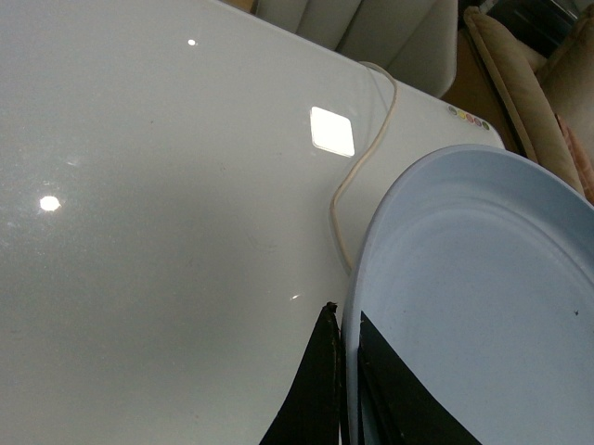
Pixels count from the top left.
Query: please estimate depth for the spot at [336, 385]
Answer in centimeters. Answer in JSON.
Result: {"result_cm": 7.1}
Query: Let me check the distance from the spot at [306, 87] to the spot at [96, 201]. Answer in centimeters. Answer in JSON.
Result: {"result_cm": 36.2}
Query: So how far away from us is the spot at [54, 357] in this picture (centimeters)? Answer in JSON.
Result: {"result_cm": 27.4}
Query: depth from camera for the spot at [306, 87]
Answer in centimeters. Answer in JSON.
Result: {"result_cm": 57.1}
Query: depth from camera for the spot at [5, 364]
Answer in centimeters. Answer in JSON.
Result: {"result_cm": 25.9}
Query: Need the closer of the spot at [96, 201] and the spot at [458, 332] to the camera. Answer in JSON.
Result: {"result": "spot at [458, 332]"}
Query: What's the depth of the spot at [329, 424] in this frame (centimeters)? Answer in JSON.
Result: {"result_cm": 6.3}
